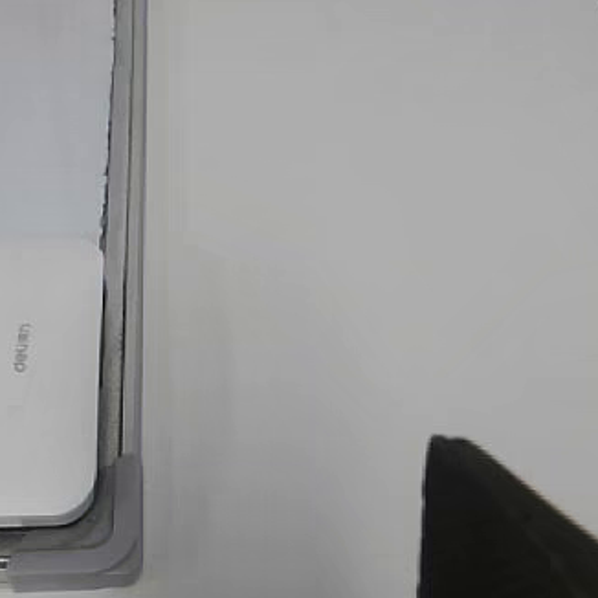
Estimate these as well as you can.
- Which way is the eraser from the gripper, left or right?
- For the eraser, it's left.
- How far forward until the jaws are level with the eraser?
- 212 millimetres ahead.
